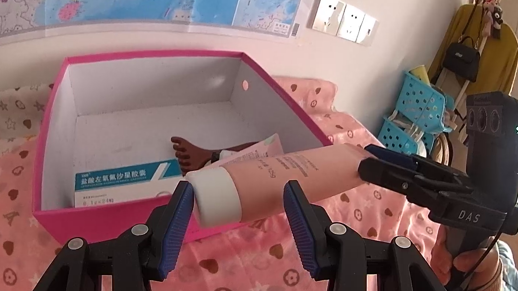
- From the camera's point of view, which is nearer: the pink box near (x=116, y=108) or the white cap near (x=215, y=190)?
- the white cap
- How wide is the white cap near (x=215, y=190), so I know how far to open the claw (cm)?
- ~2.4 cm
- How far does the white cap near (x=215, y=190) extend at its longest (cm)?
- ~3.4 cm
- please estimate depth for the blue basket near (x=420, y=103)
Give it in cm.
- ~67.4 cm
- distance the white cap near (x=215, y=190) and the pink box near (x=116, y=108)
Give it in cm.
- ~29.3 cm
